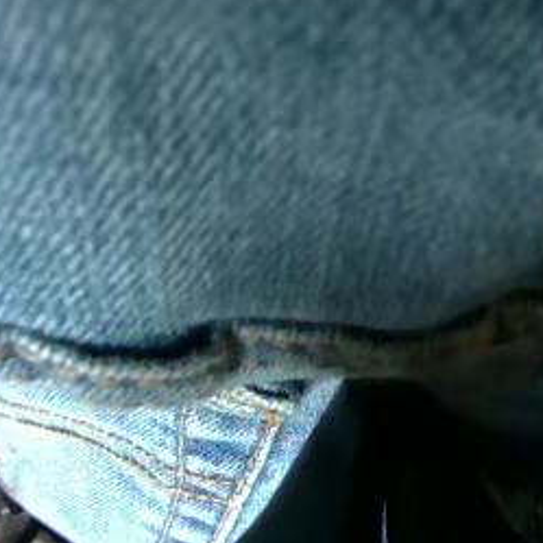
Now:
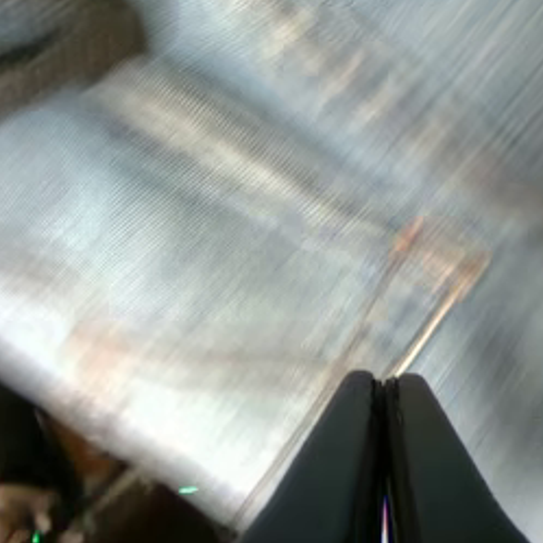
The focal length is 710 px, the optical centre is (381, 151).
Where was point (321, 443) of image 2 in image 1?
on the gripper
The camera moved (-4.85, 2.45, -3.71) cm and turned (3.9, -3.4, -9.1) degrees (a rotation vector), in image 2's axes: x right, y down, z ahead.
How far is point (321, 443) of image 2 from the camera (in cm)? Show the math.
Same point in image 1: it moves with the camera, so can't triangulate
Depth ≈ 7.1 cm
